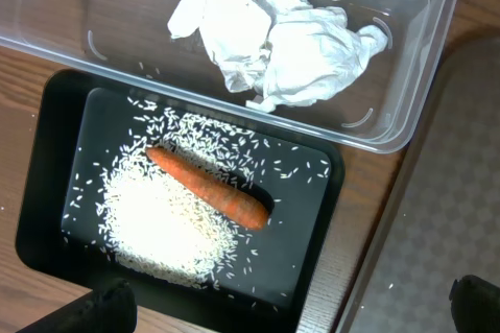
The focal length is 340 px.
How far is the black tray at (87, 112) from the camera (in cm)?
31.5
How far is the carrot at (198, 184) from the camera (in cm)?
32.0
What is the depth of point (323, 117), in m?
0.314
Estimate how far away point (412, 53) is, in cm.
24.4
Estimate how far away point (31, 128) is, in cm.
34.4
